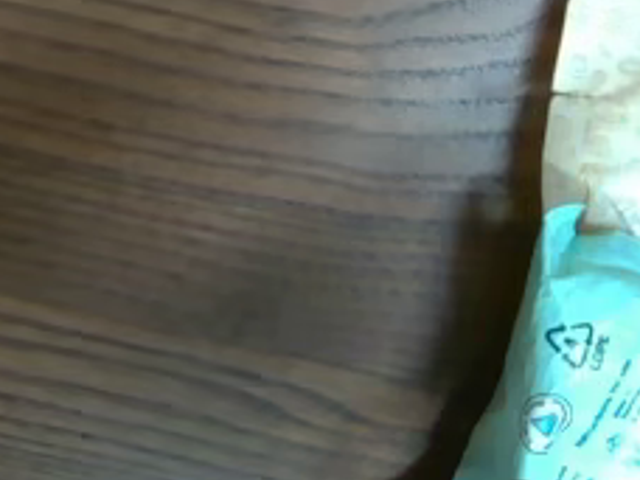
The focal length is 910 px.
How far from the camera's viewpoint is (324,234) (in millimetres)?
236

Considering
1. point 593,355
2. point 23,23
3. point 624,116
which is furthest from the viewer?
point 23,23

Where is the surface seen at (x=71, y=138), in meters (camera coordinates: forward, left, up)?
(0.233, 0.065, 0.026)

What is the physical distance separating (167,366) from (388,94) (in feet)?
0.302

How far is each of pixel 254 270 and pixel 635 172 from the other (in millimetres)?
96

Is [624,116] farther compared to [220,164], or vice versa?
[220,164]

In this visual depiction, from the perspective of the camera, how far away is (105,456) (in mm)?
248

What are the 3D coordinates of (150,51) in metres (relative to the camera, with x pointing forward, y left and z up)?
(0.228, 0.044, 0.048)

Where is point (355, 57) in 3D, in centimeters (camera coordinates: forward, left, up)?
(22.8, -0.8, 4.6)

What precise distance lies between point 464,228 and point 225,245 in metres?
0.061

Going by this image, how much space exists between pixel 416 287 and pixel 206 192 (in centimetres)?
6.0

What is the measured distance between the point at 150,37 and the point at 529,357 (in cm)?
12.0

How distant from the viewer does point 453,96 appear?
22.9 cm

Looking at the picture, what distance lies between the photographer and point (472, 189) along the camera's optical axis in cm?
23.4

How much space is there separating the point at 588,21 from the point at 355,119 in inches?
2.36

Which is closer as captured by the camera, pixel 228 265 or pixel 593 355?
pixel 593 355

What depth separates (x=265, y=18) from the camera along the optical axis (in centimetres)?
22.6

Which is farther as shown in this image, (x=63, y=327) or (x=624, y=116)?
(x=63, y=327)

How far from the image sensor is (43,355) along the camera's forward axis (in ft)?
0.798

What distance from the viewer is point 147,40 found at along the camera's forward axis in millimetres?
228

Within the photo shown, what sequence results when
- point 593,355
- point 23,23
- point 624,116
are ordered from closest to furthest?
point 593,355 → point 624,116 → point 23,23

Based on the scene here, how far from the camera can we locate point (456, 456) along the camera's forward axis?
247 millimetres

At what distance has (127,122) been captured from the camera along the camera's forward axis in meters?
0.232
